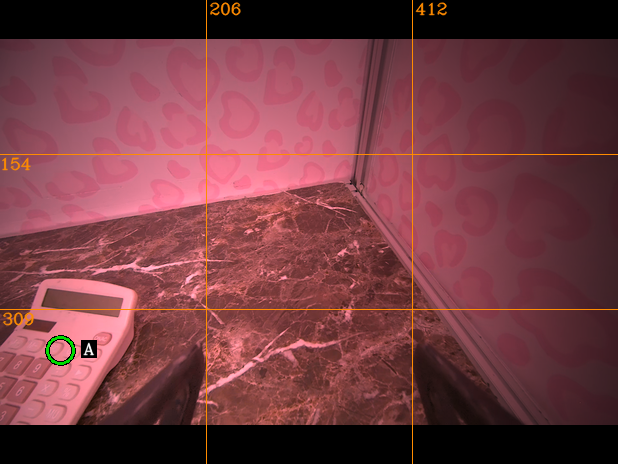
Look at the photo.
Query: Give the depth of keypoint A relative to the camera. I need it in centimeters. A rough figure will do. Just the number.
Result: 21
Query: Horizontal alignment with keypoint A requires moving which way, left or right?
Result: left
